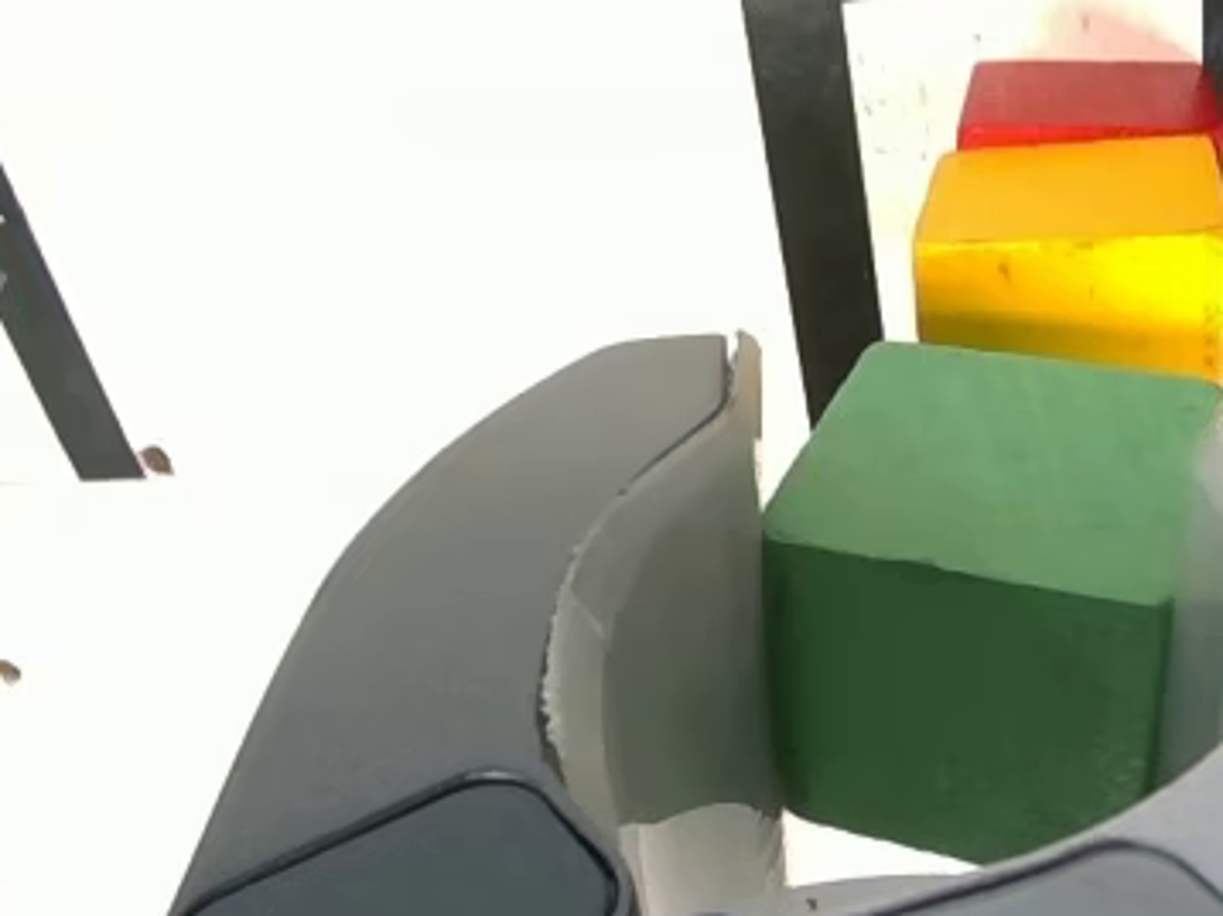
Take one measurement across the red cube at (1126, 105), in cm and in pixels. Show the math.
Actual span: about 4.0 cm
Edge pixels: (966, 99), (1222, 110)
Span in pixels = sqrt((1222 - 966)^2 + (110 - 99)^2) = 256 px
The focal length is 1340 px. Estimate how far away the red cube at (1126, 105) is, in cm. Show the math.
Depth = focal length * actual span / span in pixels = 1340 * 4.0 / 256 = 20.9 cm
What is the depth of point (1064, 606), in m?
0.114
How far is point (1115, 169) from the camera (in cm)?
18.6
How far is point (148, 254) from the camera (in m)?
0.295
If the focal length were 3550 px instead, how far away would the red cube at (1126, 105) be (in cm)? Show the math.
Depth = focal length * actual span / span in pixels = 3550 * 4.0 / 256 = 55.5 cm
